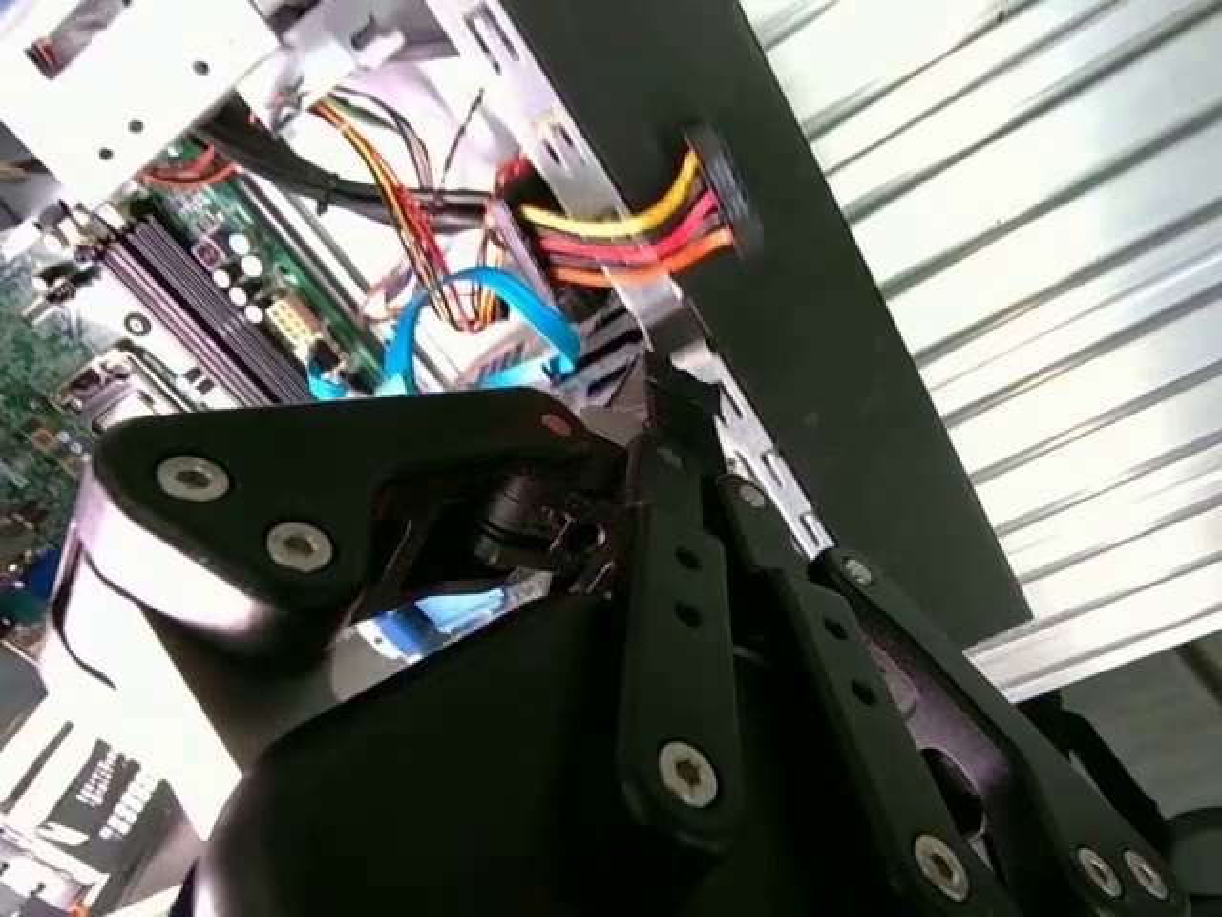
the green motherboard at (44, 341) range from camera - 34.2 cm
